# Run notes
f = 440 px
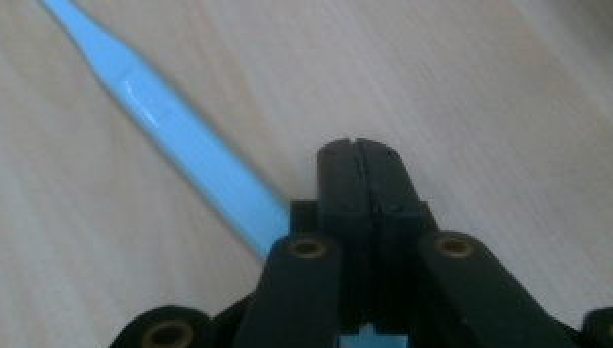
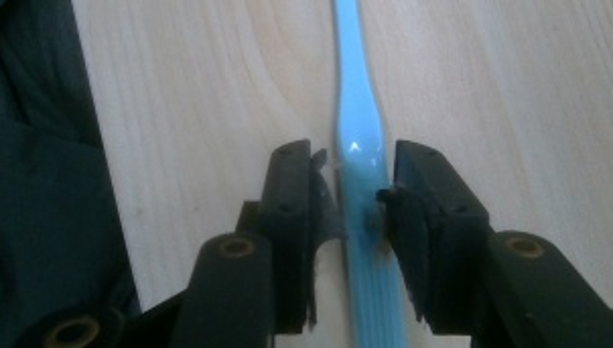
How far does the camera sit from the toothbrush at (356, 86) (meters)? I'd estimate 0.120m.
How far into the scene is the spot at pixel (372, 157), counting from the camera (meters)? It's about 0.119m away.
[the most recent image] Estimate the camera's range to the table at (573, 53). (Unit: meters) 0.121m from the camera.
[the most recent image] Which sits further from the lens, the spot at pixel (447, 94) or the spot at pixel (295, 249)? The spot at pixel (447, 94) sits farther back.
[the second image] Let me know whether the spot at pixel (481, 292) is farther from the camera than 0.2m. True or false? False
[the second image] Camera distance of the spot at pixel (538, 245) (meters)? Estimated at 0.069m.
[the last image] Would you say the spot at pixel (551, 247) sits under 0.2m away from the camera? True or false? True
